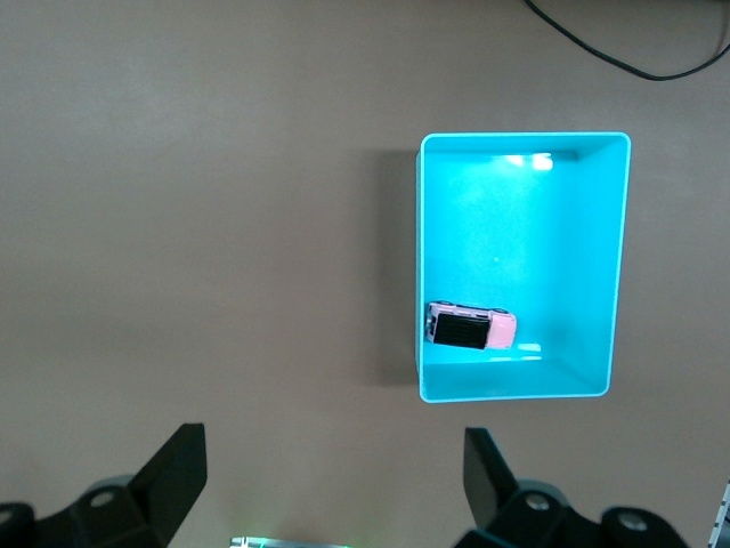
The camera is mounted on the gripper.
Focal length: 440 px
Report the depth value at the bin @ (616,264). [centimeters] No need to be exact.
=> It's 49 centimeters away.
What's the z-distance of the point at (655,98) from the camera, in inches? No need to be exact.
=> Looks like 23 inches.
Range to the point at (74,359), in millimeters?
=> The camera is 618 millimeters from the point at (74,359).
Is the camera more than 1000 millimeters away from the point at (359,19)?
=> no
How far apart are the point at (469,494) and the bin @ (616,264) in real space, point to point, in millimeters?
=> Around 438 millimeters.
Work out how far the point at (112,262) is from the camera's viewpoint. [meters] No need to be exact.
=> It's 0.60 meters away.
